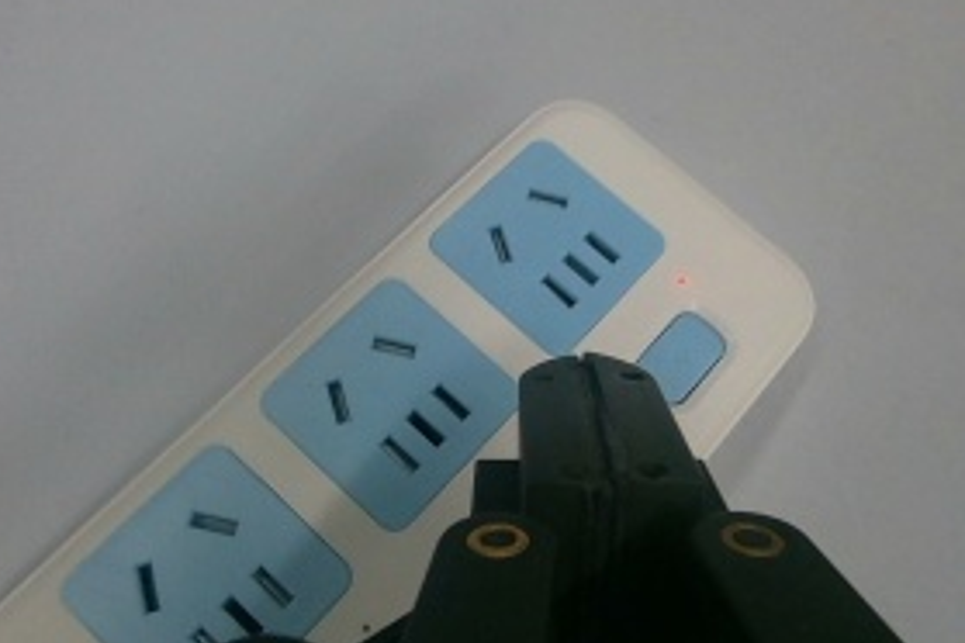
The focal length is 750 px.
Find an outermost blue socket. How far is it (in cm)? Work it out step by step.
Location: (544, 240)
Opposite edges: (485, 187), (613, 303)
Apparent size = √((613 - 485)² + (303 - 187)²) = 173 px
Actual size ≈ 3.4 cm
Distance = focal length × actual size / apparent size = 750 × 3.4 / 173 = 14.7 cm
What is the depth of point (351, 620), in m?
0.122
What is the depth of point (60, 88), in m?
0.177
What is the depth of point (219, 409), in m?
0.129
